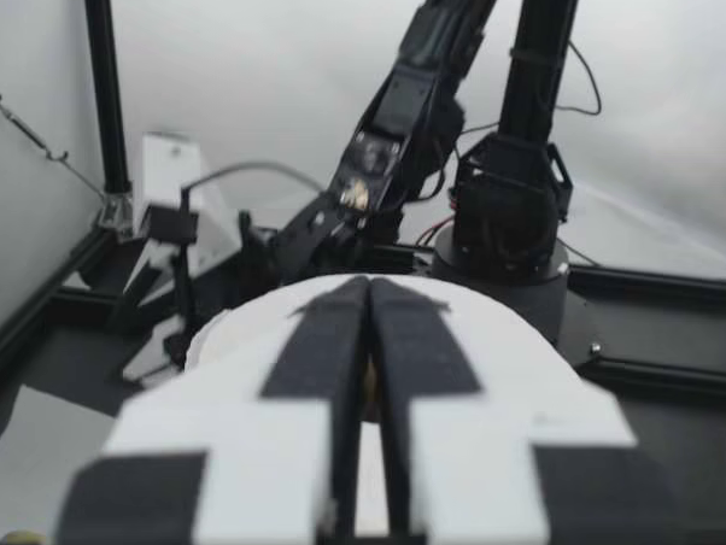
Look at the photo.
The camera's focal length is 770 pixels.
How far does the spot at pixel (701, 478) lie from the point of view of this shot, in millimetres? 529 millimetres, roughly.
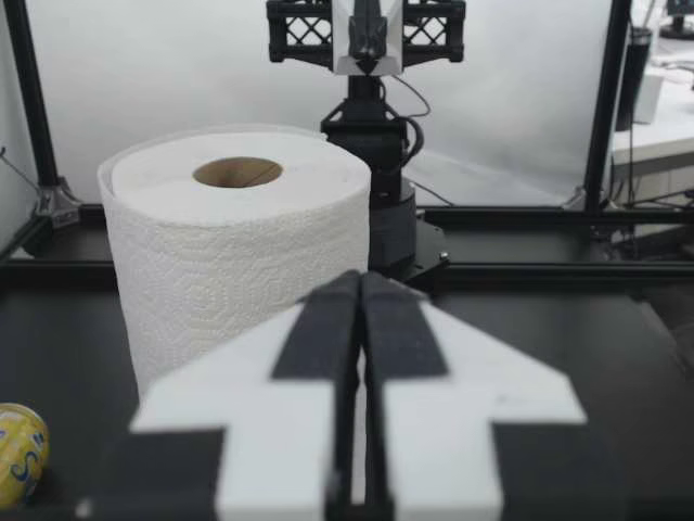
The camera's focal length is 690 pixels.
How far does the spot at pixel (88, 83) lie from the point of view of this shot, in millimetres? 822 millimetres, roughly.
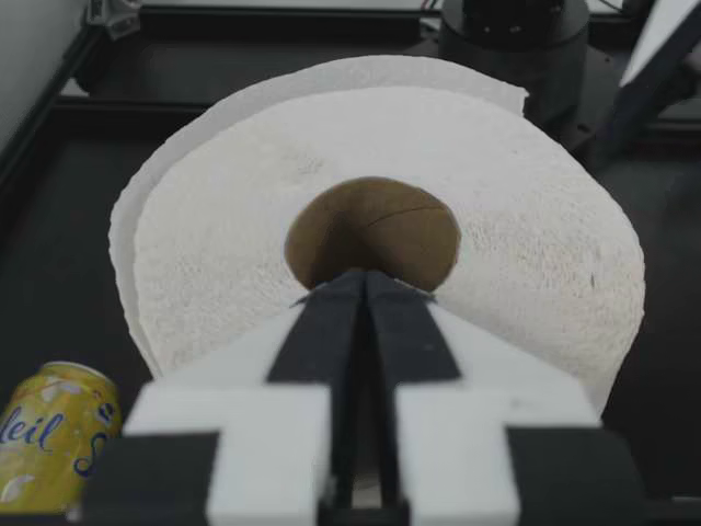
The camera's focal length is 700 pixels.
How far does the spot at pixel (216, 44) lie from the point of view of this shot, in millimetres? 641 millimetres, roughly.
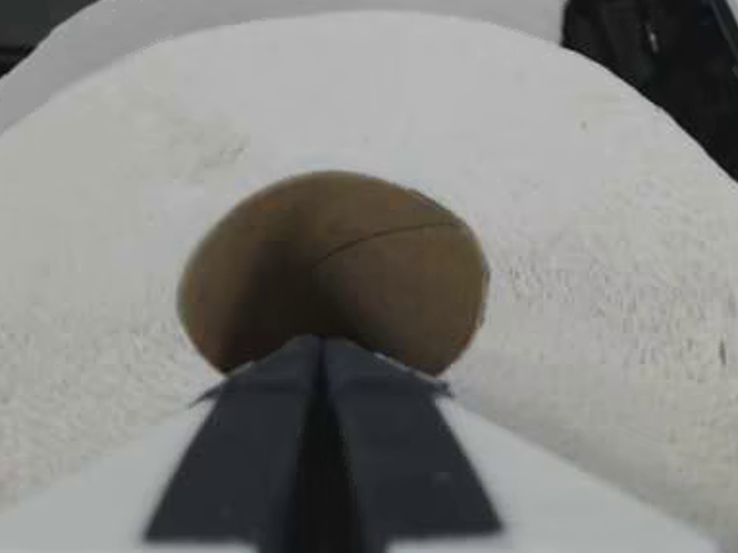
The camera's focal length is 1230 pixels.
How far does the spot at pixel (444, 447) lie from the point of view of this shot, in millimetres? 86 millimetres, roughly.
